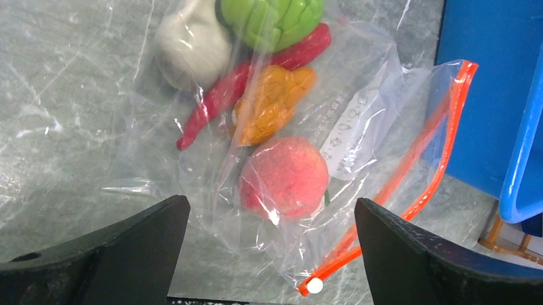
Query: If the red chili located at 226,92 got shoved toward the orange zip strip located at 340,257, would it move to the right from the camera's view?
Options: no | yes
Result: yes
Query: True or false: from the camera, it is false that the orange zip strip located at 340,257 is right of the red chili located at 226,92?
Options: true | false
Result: false
